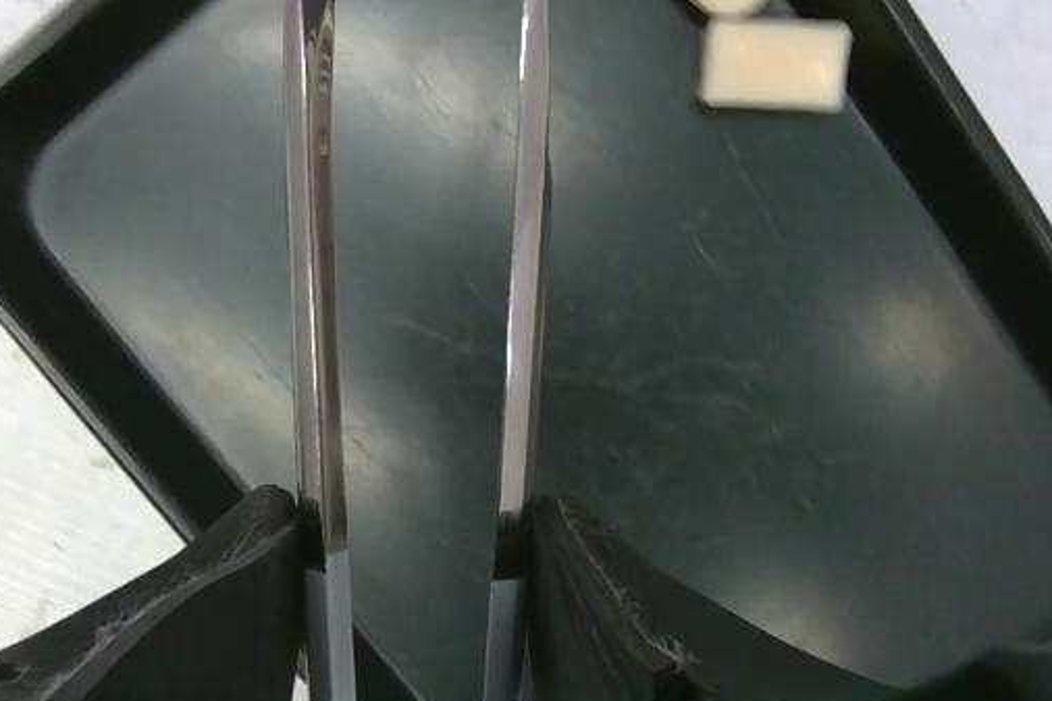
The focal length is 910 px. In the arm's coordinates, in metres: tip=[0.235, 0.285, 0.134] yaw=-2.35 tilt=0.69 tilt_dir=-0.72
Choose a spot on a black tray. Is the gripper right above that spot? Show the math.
Black tray: at (855, 419)
Spot straight below the gripper: (440, 382)
Gap right in the picture ≈ 0.126 m
Gap up in the picture ≈ -0.011 m
Picture right, in the arm's axes = (cos(yaw), sin(yaw)) = (cos(-2.35), sin(-2.35)) = (-0.703, -0.711)
Picture up, in the arm's axes = (-sin(yaw), cos(yaw)) = (0.711, -0.703)
Move = gap right × picture right + gap up × picture up = 0.126 × (-0.703, -0.711) + (-0.011) × (0.711, -0.703) = (-0.096, -0.082) m
New position = tip + move = (0.235, 0.285) + (-0.096, -0.082) = (0.139, 0.203) m
Length of the move = √((-0.096)² + (-0.082)²) = 0.126 m
Lined up (within 0.02 m)? 0.126 ≥ 0.02, so no
